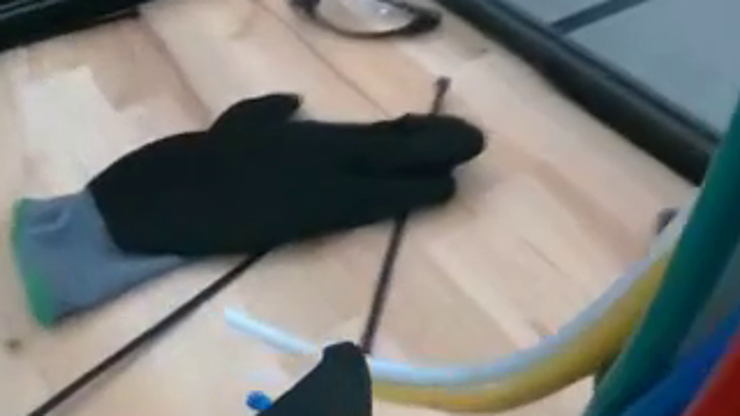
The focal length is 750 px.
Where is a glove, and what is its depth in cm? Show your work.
Pixel: (262, 183)
Edges: (15, 253), (453, 118)
Apparent span = √((453 − 15)² + (253 − 118)²) = 458 px
Real span ≈ 22.3 cm
Depth = focal length × real span / apparent span = 750 × 22.3 / 458 = 36.5 cm
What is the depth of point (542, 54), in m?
0.456
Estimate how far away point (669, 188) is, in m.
0.382
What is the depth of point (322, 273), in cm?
35.2
